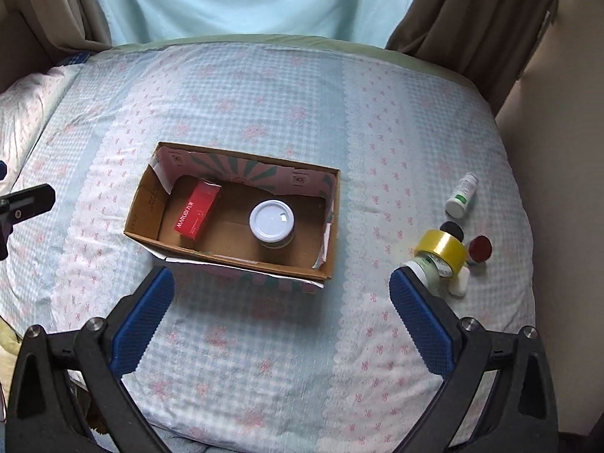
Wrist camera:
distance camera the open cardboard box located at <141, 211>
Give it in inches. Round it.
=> 15 in
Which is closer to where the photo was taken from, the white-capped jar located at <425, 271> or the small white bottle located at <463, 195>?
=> the white-capped jar
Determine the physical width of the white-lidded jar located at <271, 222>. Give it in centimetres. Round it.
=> 7 cm
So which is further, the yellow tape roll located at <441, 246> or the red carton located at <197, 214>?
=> the red carton
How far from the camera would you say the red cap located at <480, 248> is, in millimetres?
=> 381 mm
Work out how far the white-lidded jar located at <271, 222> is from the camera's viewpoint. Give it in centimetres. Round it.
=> 40 cm
